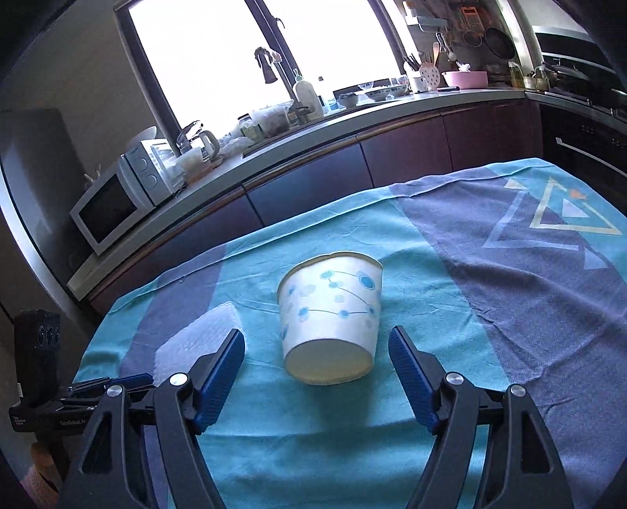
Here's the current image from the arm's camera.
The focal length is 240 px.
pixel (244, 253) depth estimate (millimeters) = 331
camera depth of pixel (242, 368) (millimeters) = 186
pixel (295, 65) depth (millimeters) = 883
